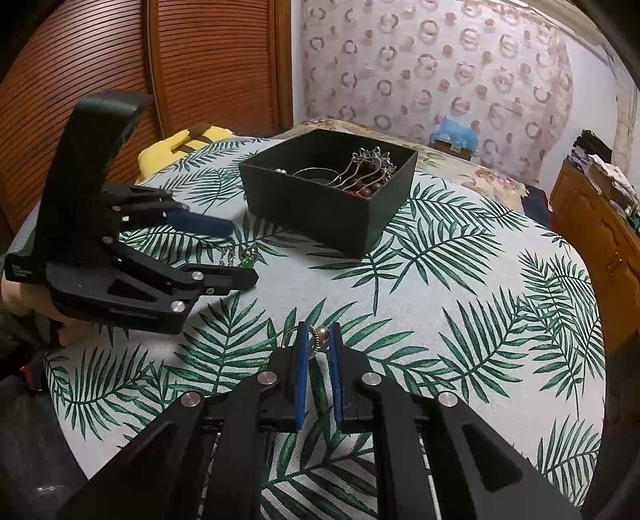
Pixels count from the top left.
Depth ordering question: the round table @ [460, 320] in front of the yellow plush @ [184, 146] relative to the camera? yes
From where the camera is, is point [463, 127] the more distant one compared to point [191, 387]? yes
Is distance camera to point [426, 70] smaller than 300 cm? yes
